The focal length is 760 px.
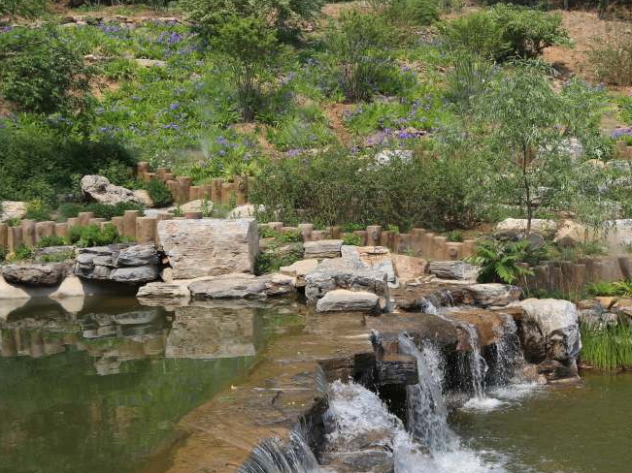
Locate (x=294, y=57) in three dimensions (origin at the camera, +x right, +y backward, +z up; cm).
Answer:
(-48, -1786, 419)

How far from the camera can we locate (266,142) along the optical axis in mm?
14103

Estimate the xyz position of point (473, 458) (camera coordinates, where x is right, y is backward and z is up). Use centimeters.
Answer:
(120, -569, -170)

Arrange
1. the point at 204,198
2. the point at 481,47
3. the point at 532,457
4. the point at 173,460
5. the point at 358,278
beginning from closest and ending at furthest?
the point at 173,460
the point at 532,457
the point at 358,278
the point at 204,198
the point at 481,47

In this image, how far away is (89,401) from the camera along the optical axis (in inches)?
226

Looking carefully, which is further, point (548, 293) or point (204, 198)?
point (204, 198)

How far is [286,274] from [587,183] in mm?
3706

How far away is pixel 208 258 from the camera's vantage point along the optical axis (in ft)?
31.3

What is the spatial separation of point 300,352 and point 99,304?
4.21 metres

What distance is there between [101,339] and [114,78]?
10.6 metres

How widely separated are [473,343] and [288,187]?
461cm

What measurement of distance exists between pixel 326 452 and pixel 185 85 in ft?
40.2

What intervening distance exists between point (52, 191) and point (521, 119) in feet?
23.6

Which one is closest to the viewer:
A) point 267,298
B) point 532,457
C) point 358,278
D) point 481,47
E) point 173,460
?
point 173,460

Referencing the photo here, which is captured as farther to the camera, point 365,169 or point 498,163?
point 365,169

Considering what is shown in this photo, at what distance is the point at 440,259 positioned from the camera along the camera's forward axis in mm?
9365

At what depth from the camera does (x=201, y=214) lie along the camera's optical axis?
1057cm

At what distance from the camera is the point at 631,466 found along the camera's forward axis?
17.6 feet

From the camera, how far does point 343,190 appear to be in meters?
10.6

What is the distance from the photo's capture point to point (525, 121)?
8.28 m

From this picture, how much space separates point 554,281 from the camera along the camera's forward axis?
8.55 meters

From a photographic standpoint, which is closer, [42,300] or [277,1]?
[42,300]

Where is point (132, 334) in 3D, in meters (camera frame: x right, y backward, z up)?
(-1.84, -7.86, -1.00)
